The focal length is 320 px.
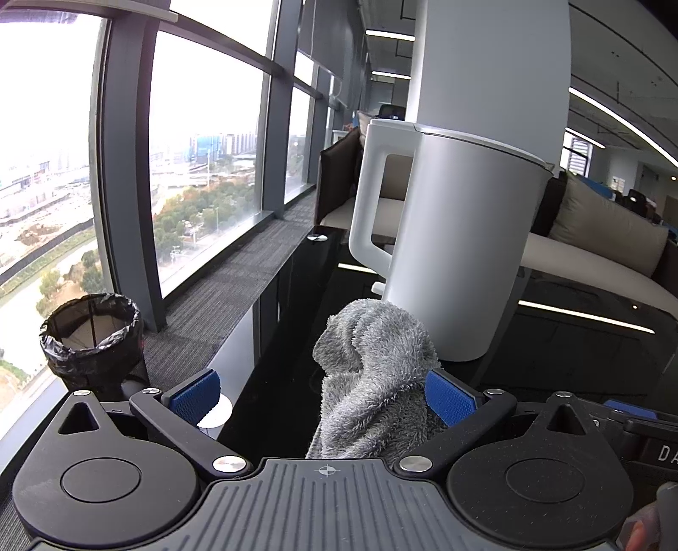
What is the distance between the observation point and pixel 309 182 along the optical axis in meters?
3.862

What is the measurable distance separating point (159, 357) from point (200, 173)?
3.389 feet

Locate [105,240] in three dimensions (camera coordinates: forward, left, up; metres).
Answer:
(0.974, 0.824, 0.213)

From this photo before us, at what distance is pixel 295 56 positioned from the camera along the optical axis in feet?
6.484

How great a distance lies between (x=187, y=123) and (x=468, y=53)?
5.308ft

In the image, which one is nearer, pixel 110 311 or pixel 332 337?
pixel 332 337

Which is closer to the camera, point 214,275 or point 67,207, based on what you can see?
point 67,207

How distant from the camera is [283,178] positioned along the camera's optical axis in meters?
2.448

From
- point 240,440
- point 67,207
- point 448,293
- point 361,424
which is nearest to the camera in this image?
point 361,424

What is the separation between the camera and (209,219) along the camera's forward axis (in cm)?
175.1

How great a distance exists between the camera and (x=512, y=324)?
1.448 ft

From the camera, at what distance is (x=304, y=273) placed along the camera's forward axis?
1.692ft

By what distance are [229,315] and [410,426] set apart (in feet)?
3.935

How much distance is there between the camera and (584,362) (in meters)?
0.362

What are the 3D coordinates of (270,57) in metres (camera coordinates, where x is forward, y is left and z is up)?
(1.971, 0.435, 1.904)

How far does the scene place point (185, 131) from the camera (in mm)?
1310

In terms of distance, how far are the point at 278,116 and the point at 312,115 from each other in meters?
1.551

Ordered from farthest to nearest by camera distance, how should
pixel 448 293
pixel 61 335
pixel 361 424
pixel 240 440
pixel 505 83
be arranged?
pixel 505 83 → pixel 61 335 → pixel 448 293 → pixel 240 440 → pixel 361 424

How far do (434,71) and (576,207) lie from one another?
1.101 metres

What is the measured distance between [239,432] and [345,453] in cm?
9.3

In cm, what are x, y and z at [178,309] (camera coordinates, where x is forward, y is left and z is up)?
(129.0, 63.9, -5.1)

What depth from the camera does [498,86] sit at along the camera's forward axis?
4.427ft

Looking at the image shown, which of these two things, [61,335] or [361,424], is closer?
[361,424]
